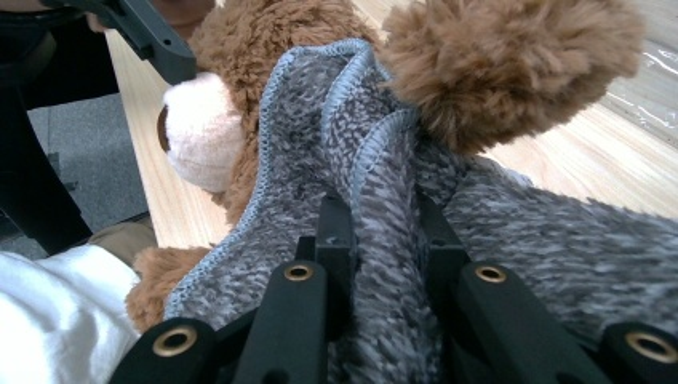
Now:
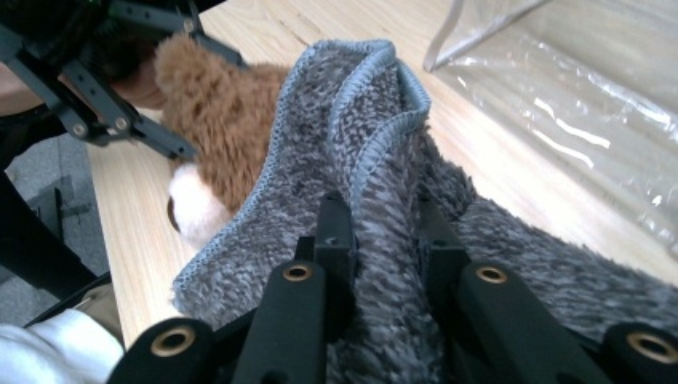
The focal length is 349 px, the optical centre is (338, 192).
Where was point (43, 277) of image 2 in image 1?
[35, 226]
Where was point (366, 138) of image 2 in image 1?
moved
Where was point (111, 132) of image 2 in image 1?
moved
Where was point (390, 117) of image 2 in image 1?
moved
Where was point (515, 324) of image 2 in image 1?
on the gripper
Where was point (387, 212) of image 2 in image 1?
moved
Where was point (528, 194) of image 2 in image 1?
[590, 136]
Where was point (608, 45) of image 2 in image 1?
[655, 18]
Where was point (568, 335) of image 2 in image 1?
on the gripper
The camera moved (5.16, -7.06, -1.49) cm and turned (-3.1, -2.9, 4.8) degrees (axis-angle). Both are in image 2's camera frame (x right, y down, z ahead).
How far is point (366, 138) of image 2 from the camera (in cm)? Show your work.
Same point in image 1: it moved, so can't triangulate
Depth ≈ 9.3 cm
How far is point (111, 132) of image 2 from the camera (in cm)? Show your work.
Same point in image 1: it moved, so can't triangulate
Depth ≈ 18.5 cm
